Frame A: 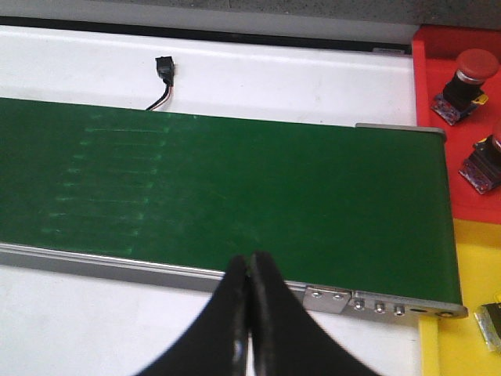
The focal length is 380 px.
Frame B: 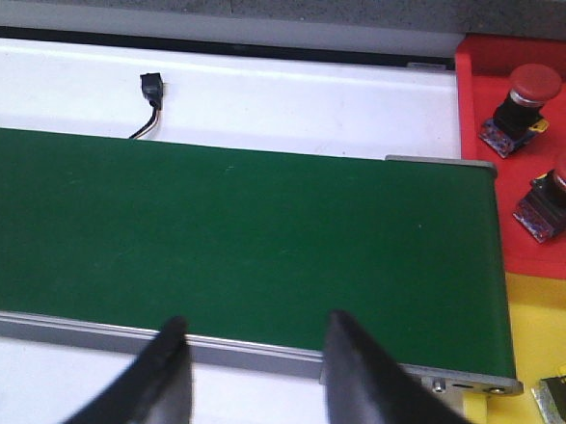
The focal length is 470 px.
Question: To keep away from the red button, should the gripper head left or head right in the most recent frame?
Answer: Left.

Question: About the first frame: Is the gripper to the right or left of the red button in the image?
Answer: Left.

